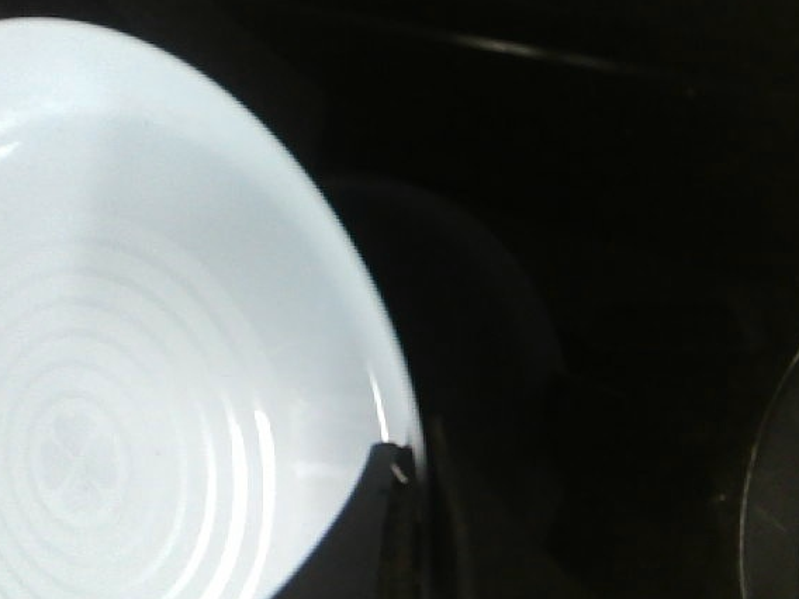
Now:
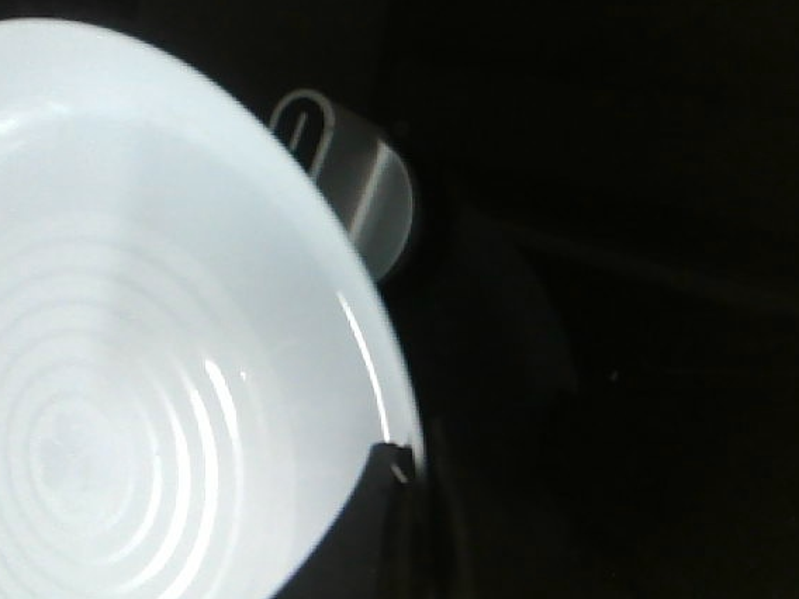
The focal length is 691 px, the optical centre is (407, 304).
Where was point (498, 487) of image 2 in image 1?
on the gripper
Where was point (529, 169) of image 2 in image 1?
out of view
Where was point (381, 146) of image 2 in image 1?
out of view
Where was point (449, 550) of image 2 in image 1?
on the gripper
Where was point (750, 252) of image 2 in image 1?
out of view
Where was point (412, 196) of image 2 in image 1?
out of view
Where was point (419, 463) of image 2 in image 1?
on the gripper
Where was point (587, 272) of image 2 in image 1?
out of view
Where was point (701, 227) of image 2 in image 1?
out of view
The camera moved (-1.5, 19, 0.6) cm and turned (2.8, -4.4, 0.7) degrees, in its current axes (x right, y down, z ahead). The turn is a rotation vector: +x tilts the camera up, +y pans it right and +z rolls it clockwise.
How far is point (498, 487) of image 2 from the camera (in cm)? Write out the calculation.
Same point in image 1: it moves with the camera, so can't triangulate
Estimated depth: about 8.9 cm
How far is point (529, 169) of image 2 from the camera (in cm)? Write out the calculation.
Same point in image 1: out of view, so can't triangulate
Estimated depth: about 16.5 cm
